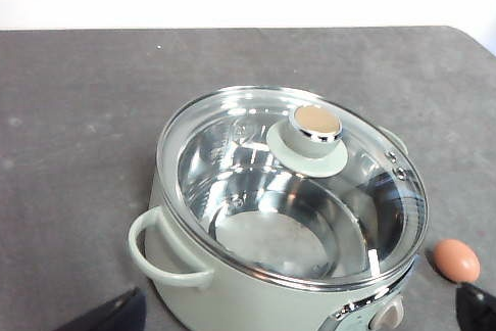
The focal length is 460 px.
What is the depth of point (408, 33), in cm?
101.3
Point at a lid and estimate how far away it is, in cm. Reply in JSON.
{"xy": [297, 191], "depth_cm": 51.7}
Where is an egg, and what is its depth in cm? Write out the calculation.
Pixel: (455, 259)
Opposite edges: (457, 240), (457, 282)
Apparent size = 282 - 240 = 42 px
Real size ≈ 4.9 cm
Depth = focal length * real size / apparent size = 460 * 4.9 / 42 = 53.7 cm
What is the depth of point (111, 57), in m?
0.676
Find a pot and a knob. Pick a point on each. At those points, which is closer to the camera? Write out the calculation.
Pot: at (284, 226), depth ≈ 51.1 cm
Knob: at (390, 316), depth ≈ 38.2 cm
Compare the depths: 38.2 < 51.1
Closer: knob
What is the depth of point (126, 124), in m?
0.588
